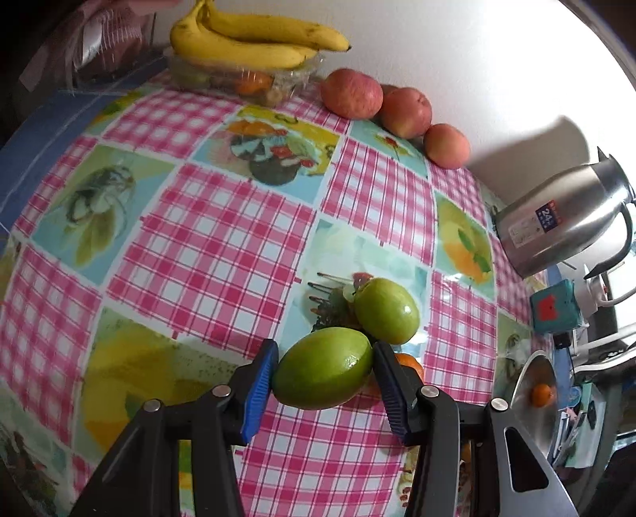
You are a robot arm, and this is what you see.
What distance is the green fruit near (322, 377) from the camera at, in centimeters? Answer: Around 10 centimeters.
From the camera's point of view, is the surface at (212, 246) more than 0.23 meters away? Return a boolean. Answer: False
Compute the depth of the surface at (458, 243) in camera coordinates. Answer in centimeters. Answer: Around 25 centimeters.
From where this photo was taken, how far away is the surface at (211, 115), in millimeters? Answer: Around 189 millimeters.
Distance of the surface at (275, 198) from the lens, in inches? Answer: Around 7 inches.
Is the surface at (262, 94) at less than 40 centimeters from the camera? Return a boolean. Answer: True
